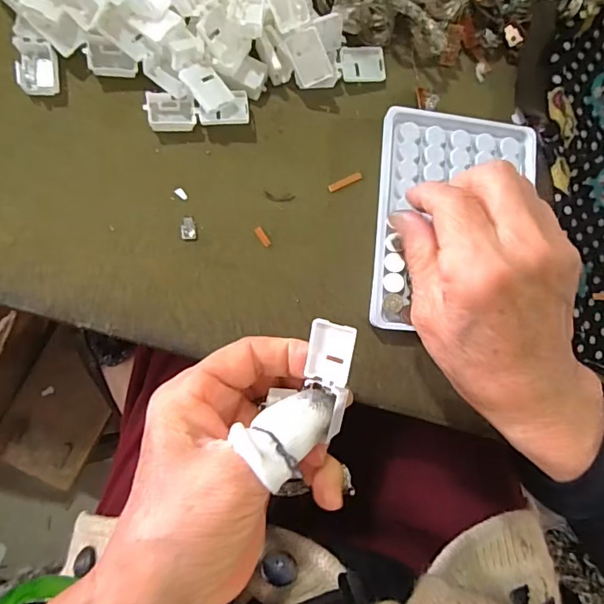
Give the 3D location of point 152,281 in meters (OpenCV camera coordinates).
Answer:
(-0.083, -0.011, 0.273)

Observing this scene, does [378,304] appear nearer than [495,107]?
Yes

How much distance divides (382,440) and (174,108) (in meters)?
0.29

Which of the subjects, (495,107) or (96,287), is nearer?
(96,287)

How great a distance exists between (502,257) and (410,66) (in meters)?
0.17

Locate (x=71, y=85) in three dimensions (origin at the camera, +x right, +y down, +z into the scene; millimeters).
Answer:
(-128, -120, 275)

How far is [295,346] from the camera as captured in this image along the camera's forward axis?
220 mm

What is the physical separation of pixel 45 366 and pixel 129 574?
1.963 feet

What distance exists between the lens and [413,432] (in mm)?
409

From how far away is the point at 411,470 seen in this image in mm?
397

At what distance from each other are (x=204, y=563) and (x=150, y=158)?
20.9 cm

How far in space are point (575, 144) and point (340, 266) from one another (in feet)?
0.57

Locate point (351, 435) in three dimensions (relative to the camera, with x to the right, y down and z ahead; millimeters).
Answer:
(41, 110, 398)

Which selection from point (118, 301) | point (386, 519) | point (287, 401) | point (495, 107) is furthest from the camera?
point (386, 519)

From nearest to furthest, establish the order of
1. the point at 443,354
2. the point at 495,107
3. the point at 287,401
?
the point at 287,401, the point at 443,354, the point at 495,107

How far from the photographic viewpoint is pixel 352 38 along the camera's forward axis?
0.978 ft

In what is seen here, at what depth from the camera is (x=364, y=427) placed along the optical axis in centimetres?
40.5

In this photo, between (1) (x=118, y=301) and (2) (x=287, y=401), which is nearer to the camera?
(2) (x=287, y=401)

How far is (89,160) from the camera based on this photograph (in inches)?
10.80

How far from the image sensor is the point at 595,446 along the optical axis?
21.9cm

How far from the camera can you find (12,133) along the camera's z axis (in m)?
0.27

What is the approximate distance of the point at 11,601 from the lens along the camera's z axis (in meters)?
0.22

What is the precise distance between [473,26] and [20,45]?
0.866 ft
